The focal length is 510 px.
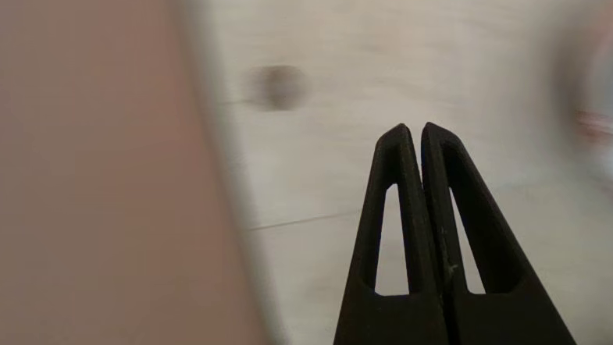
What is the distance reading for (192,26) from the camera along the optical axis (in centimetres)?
65.1

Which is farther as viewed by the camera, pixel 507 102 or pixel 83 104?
pixel 507 102

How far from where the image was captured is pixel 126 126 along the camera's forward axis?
47.4 centimetres

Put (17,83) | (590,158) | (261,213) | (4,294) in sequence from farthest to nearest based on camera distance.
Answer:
1. (261,213)
2. (590,158)
3. (17,83)
4. (4,294)

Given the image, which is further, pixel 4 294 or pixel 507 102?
pixel 507 102

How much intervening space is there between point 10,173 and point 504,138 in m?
0.529

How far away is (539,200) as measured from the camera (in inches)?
25.18

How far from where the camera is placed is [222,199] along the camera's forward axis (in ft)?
2.126

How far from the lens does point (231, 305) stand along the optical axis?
0.628m

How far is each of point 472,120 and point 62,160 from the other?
46.5cm

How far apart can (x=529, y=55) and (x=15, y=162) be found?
0.550 m

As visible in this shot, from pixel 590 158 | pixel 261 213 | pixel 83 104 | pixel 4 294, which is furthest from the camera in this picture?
pixel 261 213

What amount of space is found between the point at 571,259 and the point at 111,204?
0.558 metres

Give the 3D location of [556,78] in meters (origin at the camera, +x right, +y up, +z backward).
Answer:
(0.315, 0.119, -0.608)

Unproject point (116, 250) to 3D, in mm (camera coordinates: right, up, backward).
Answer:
(-148, -61, -429)

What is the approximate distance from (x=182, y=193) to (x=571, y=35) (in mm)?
494

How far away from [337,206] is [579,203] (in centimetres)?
32.1

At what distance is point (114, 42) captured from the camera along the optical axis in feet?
1.575

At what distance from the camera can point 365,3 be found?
25.44 inches

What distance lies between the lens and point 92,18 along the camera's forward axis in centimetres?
45.5

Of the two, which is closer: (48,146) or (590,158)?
(48,146)

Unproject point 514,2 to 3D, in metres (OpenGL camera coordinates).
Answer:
(0.259, 0.212, -0.603)

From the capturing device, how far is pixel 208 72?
26.55 inches
